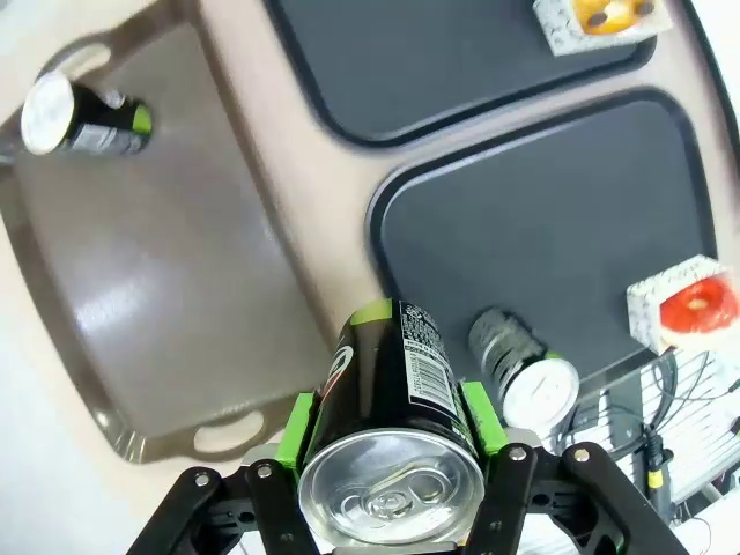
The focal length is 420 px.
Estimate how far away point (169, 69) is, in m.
0.291
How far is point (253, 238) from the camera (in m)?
0.336
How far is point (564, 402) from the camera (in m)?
0.261
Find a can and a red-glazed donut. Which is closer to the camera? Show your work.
Can: pixel (391, 476), depth ≈ 10.3 cm
Red-glazed donut: pixel (705, 306), depth ≈ 29.3 cm
Comparison: 10.3 < 29.3
Closer: can
